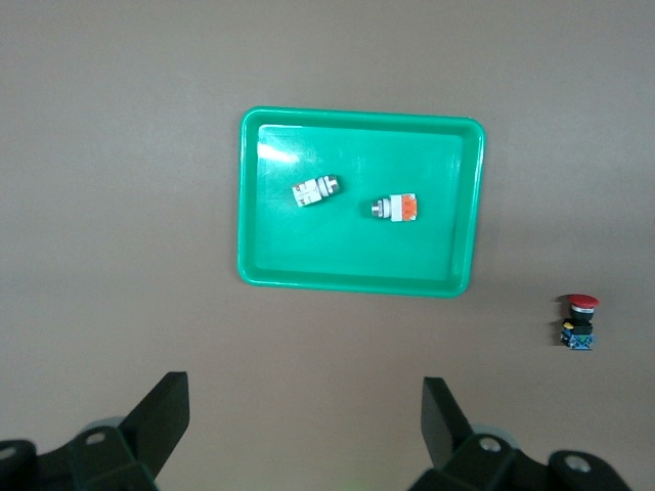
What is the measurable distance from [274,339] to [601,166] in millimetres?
545

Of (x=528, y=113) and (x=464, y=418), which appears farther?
(x=528, y=113)

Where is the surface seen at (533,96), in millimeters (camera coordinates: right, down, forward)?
(284, -215, 550)

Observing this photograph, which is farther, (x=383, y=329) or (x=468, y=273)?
(x=383, y=329)

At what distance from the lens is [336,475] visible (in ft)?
2.16

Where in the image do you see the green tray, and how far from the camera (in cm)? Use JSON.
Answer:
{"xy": [358, 281], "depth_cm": 59.0}

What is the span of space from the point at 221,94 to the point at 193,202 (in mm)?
159

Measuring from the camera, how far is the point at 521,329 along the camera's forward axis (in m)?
0.61

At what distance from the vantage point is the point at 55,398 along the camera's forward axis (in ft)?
2.12

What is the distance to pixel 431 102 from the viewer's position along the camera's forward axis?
555 millimetres

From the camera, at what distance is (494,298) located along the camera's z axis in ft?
1.97

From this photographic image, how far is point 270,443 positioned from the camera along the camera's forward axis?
651mm

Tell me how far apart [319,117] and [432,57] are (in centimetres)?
17.7

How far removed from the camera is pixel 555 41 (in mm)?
537

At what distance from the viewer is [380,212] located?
1.825 feet

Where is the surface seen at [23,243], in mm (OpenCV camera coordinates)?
(-471, -9, 602)

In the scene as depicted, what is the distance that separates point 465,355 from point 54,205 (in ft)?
2.19
